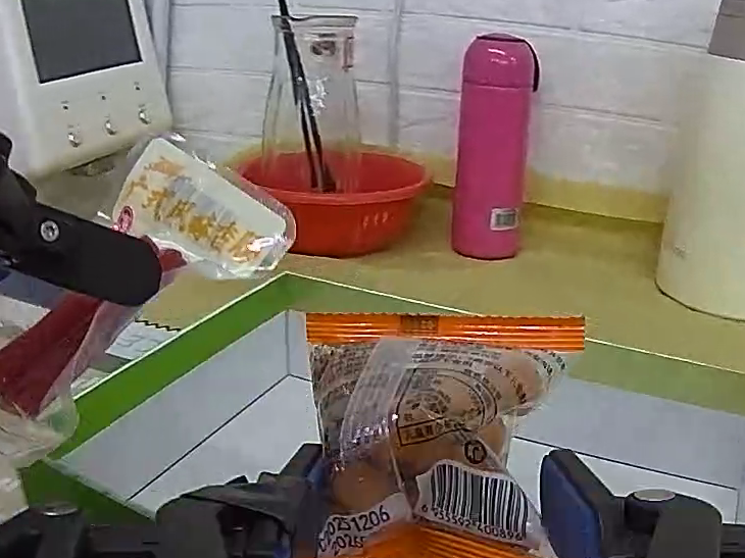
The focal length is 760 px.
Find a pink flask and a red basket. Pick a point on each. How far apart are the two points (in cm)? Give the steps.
Pink flask: at (501, 63), depth ≈ 64.1 cm
Red basket: at (360, 220), depth ≈ 65.2 cm
Gap in the image plane ≈ 18.2 cm
Depth gap = 65.2 − 64.1 = 1.1 cm
Distance = √(gap in the image plane² + depth gap²) = √(18.2² + 1.1²) = 18.2 cm
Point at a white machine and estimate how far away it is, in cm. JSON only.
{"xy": [48, 50], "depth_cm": 67.1}
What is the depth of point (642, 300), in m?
0.62
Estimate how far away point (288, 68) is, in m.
0.65
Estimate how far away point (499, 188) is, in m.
0.68
